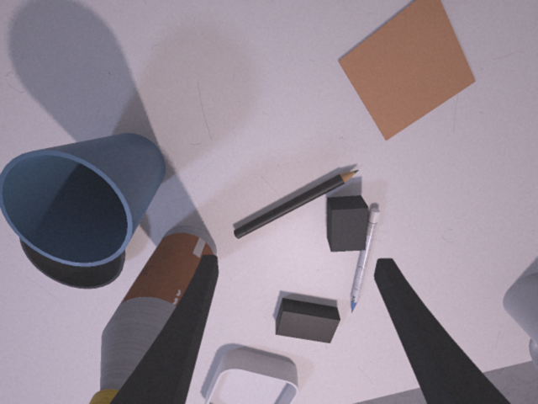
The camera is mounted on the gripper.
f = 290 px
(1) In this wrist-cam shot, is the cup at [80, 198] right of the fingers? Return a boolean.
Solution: false
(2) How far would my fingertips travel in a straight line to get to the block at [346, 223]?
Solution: 0.153 metres
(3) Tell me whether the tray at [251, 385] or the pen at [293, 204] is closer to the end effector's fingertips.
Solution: the pen
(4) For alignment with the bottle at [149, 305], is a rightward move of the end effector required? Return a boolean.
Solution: false
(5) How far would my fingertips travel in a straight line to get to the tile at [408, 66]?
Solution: 0.199 metres
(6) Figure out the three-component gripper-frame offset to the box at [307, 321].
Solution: right 0.028 metres, down 0.189 metres and forward 0.134 metres
